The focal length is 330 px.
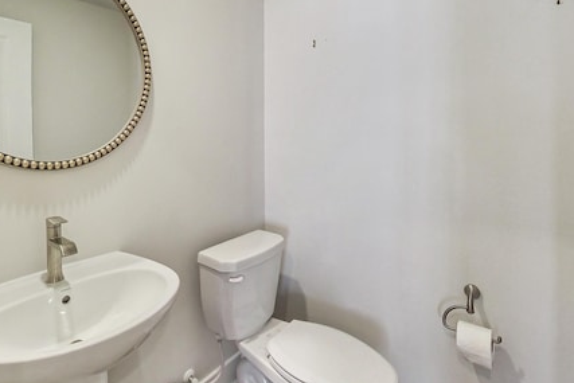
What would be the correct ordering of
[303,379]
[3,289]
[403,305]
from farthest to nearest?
1. [403,305]
2. [303,379]
3. [3,289]

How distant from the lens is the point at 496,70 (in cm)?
116

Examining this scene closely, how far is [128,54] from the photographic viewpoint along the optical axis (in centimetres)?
115

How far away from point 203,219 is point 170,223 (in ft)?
0.58

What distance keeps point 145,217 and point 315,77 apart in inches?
39.1

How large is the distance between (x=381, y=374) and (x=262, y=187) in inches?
40.4

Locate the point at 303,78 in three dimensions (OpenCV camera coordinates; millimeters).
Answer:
(79, -572, 1609)

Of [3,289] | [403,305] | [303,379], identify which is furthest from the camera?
[403,305]

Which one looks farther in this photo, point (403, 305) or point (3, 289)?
point (403, 305)

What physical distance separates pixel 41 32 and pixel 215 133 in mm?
727

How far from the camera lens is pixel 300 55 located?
160 cm

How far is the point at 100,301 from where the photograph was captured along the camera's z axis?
41.5 inches

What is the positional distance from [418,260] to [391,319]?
0.30 m

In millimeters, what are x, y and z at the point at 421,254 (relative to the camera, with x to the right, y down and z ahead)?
(555, 254, 1386)

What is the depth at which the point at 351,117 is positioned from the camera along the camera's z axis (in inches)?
58.7

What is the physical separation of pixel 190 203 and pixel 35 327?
2.17 ft

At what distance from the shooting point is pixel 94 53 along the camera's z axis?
1.09 m

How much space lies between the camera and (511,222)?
120cm

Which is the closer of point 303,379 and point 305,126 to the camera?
point 303,379

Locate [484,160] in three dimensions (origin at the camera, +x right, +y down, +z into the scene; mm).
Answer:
(736, -121, 1226)

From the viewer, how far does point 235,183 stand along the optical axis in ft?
5.44

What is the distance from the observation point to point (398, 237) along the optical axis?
4.69 feet

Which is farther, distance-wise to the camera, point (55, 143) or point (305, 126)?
point (305, 126)
